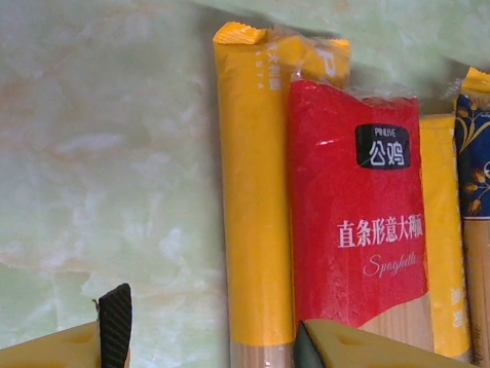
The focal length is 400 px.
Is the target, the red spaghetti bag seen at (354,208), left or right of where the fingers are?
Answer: Looks like right.
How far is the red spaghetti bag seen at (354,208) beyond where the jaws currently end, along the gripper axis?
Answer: 83 mm in the pointing direction.
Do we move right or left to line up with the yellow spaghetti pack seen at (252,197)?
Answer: The yellow spaghetti pack seen at (252,197)? right.
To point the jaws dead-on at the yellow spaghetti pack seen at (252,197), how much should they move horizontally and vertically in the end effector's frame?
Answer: Go 17 mm right and 25 mm down.
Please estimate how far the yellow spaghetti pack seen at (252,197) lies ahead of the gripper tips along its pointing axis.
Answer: About 95 mm along the axis.
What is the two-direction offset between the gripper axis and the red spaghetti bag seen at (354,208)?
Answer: Move the gripper 61 mm right and 23 mm down.
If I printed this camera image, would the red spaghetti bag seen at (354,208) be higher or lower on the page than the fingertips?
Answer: The red spaghetti bag seen at (354,208) is higher in the camera image.
